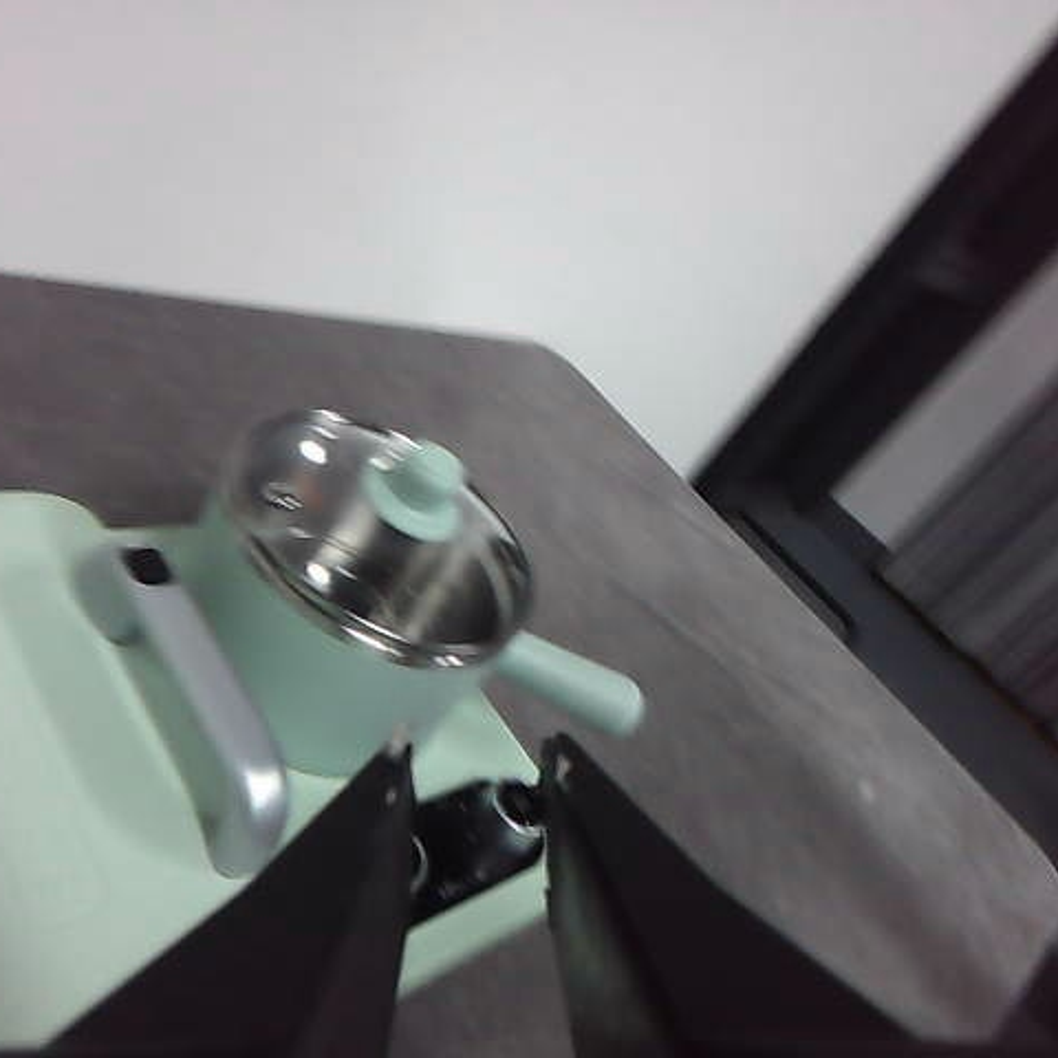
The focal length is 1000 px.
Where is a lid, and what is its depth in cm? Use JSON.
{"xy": [362, 516], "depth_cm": 44.4}
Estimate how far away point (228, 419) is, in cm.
72.2
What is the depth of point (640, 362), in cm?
135.8
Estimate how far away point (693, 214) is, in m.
1.176
